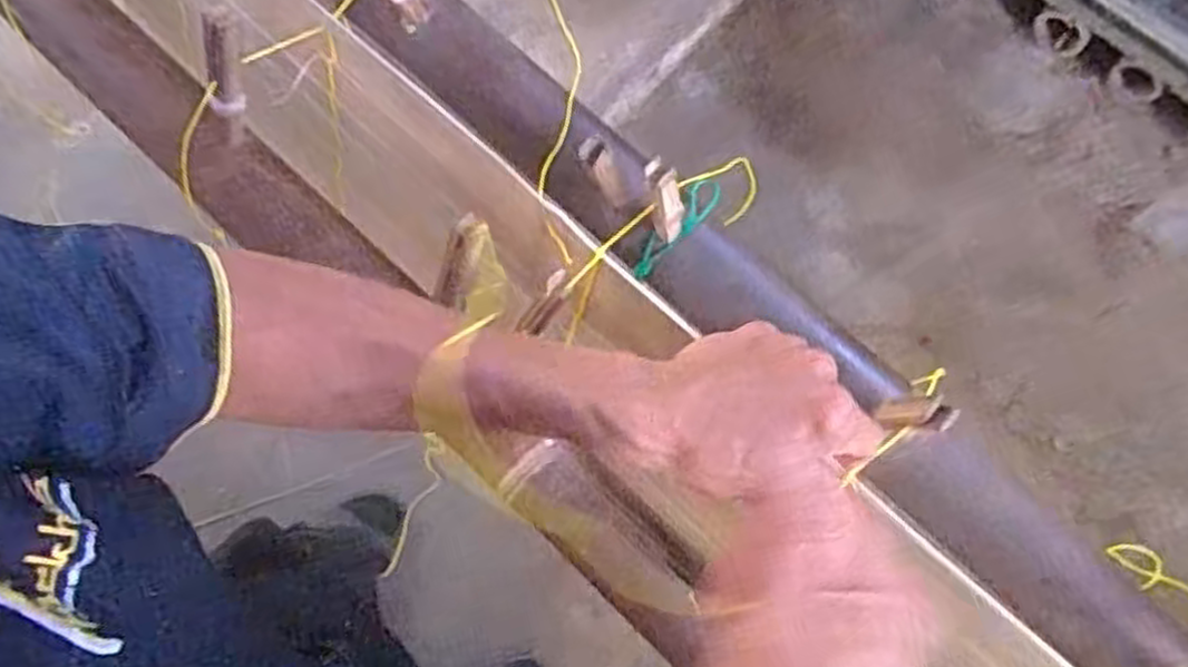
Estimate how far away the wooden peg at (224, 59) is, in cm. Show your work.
Edges: (216, 11), (230, 119)
Real size ≈ 5.2 cm
Apparent size = sqrt((230 - 216)^2 + (119 - 11)^2) = 109 px
Focal length ≈ 870 px
Distance = focal length * real size / apparent size = 870 * 5.2 / 109 = 41.5 cm
